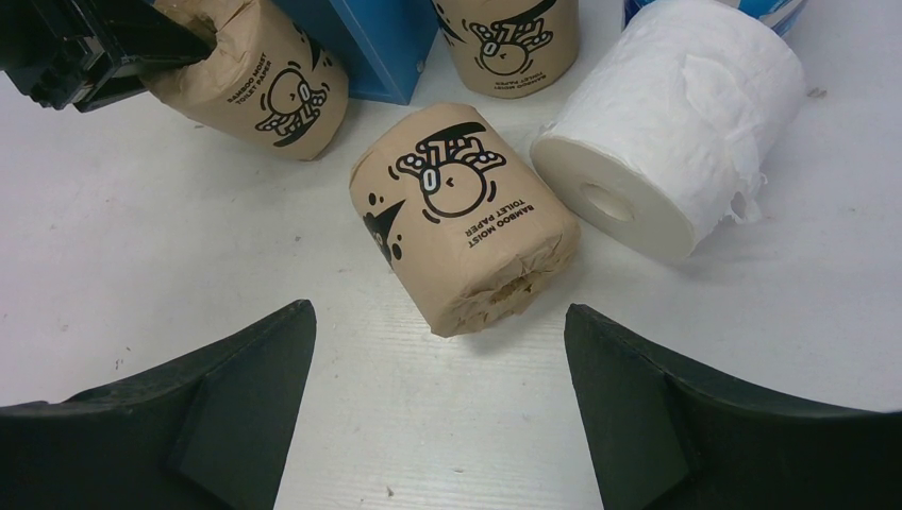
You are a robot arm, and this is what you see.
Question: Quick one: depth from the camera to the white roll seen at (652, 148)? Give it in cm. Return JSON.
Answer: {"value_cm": 22.0}

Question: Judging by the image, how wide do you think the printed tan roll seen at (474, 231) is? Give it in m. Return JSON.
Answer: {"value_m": 0.097}

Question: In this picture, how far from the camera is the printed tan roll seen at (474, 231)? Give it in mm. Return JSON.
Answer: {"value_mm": 241}

